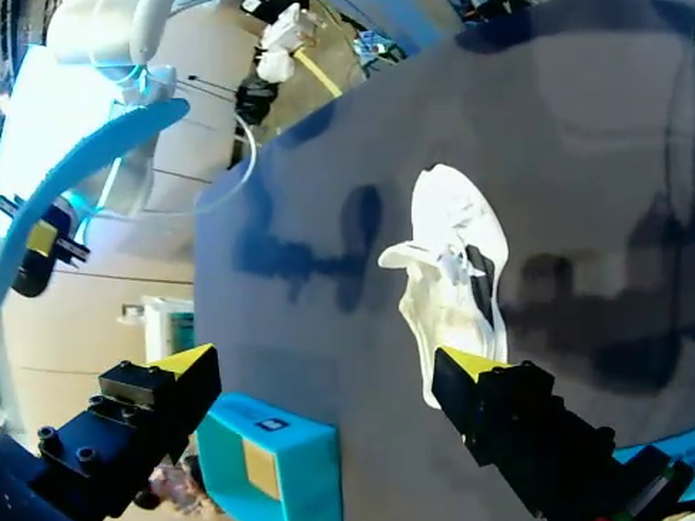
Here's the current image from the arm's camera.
### Estimate depth: the shoe at pixel x=453, y=259. Reply in plain English.
Around 27.7 cm.

### I need to know if the spot at x=192, y=84 is closer than 100 cm to the camera. True or false?
false

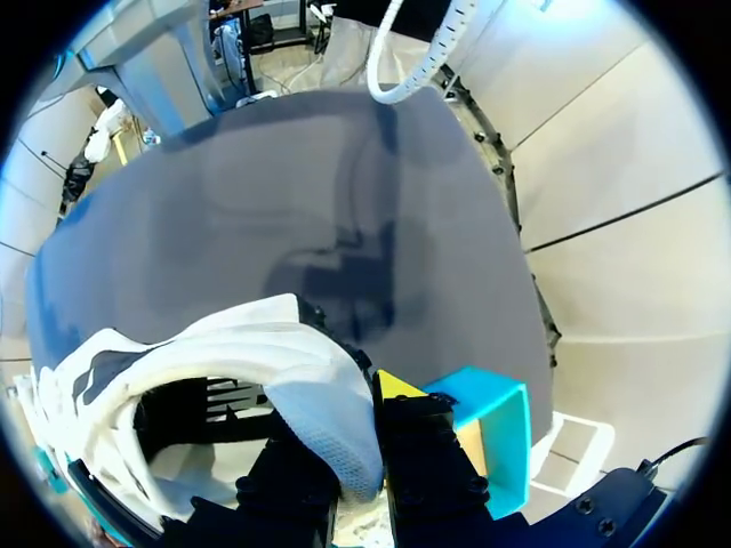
### Estimate depth: the spot at x=222, y=131. Reply in plain English.
Around 36.7 cm.

### I need to know if the spot at x=545, y=274 is closer than 70 cm to the camera. True or false?
false

